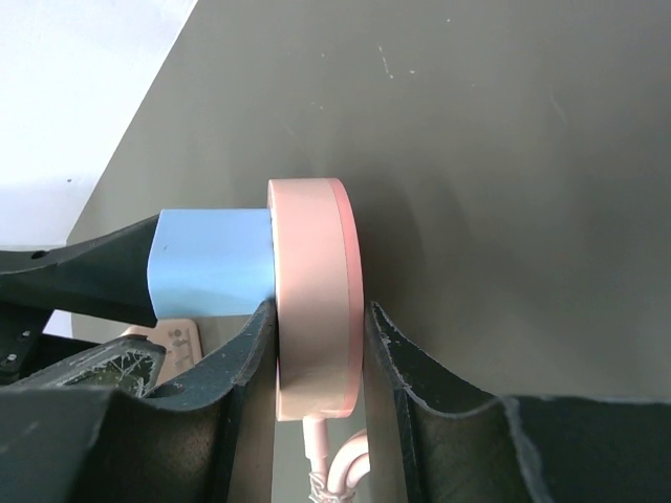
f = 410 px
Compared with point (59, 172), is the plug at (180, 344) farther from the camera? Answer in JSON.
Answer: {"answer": false}
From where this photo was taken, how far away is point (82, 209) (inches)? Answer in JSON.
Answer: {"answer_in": 27.8}
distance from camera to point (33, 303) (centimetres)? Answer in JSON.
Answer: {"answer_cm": 20.3}
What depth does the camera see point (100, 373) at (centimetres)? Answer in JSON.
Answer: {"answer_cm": 13.4}
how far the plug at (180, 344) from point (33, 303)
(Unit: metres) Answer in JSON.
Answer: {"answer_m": 0.146}
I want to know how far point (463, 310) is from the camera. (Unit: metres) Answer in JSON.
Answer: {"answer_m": 0.165}
